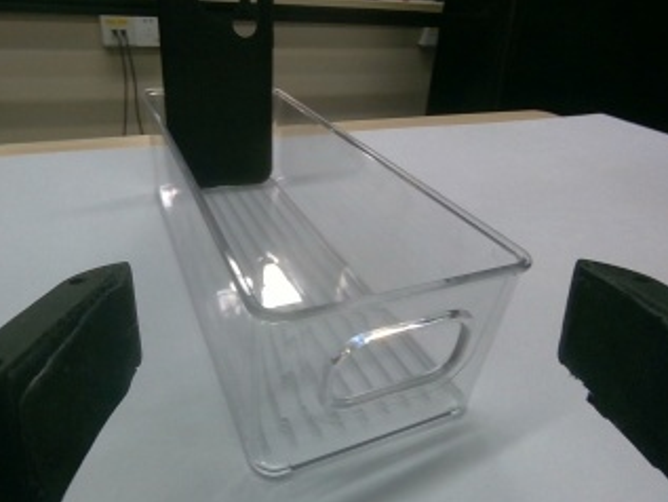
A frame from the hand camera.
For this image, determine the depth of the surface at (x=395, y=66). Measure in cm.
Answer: Somewhere near 184.4cm.
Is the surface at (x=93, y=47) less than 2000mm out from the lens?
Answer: Yes.
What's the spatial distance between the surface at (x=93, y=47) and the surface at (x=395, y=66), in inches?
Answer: Around 43.7in, point to point.
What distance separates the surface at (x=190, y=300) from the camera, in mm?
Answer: 242mm, roughly.
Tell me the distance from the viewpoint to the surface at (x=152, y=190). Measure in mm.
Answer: 344mm, roughly.
